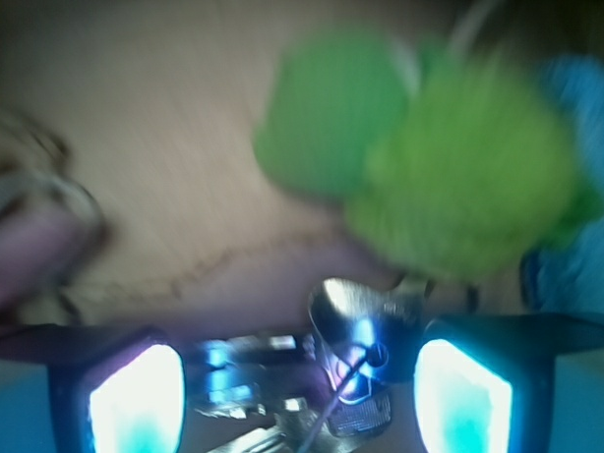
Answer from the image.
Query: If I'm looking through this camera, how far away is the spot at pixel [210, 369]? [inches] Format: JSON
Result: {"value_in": 3.2}
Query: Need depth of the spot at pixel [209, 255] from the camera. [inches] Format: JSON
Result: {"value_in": 3.3}
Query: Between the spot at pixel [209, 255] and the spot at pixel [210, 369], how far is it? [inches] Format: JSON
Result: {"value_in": 1.2}
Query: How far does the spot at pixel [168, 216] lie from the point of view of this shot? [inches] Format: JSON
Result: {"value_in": 3.3}
